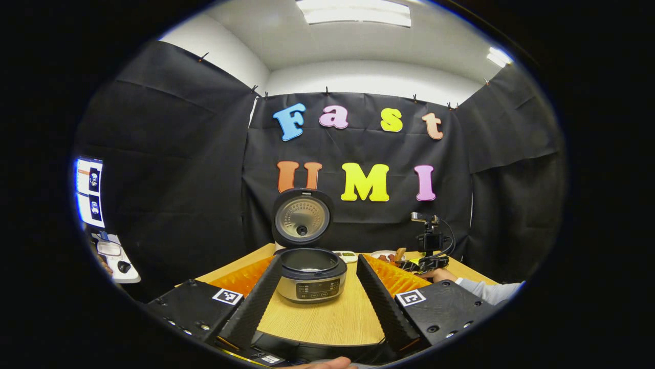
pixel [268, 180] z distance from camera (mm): 1150
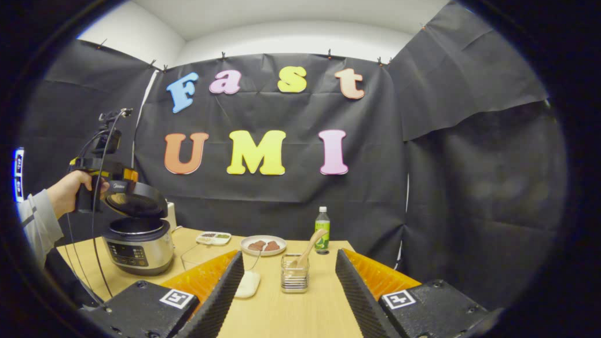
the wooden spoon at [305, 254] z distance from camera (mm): 478
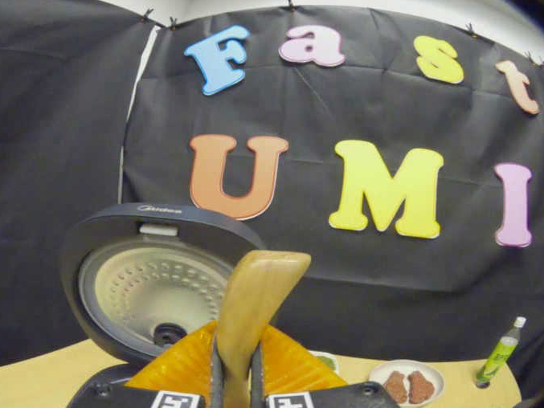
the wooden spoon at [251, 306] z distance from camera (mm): 93
